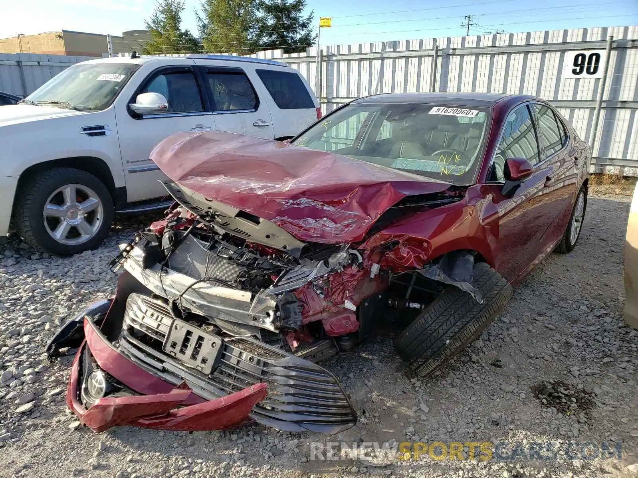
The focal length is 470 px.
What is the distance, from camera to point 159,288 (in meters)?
2.75

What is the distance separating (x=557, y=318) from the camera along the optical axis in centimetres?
391

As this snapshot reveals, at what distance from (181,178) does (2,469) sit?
5.73 ft

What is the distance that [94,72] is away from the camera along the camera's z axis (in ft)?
18.7

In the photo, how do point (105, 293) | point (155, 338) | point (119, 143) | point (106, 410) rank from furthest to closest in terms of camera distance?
point (119, 143)
point (105, 293)
point (155, 338)
point (106, 410)

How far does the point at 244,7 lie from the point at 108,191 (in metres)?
25.5

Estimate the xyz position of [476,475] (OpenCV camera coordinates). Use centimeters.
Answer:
(77, 117, 230)

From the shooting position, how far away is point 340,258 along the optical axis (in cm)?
250

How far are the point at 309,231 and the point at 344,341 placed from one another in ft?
2.48

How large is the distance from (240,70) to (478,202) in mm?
4495

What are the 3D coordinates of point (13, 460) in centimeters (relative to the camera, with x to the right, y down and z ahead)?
(-153, 110, 233)

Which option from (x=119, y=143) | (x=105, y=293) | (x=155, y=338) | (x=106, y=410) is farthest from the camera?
(x=119, y=143)

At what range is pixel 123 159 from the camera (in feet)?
17.0

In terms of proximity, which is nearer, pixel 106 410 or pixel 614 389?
pixel 106 410

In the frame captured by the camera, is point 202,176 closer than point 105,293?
Yes

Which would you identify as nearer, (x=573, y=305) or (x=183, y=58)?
(x=573, y=305)

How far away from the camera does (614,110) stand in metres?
9.11

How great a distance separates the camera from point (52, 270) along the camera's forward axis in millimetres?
4543

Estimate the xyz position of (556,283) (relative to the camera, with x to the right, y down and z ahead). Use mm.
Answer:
(2354, 445, 4617)

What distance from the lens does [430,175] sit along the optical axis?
3.28 metres

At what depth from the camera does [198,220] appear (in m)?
3.06

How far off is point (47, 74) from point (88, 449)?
1553 centimetres

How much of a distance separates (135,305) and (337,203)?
4.64 ft
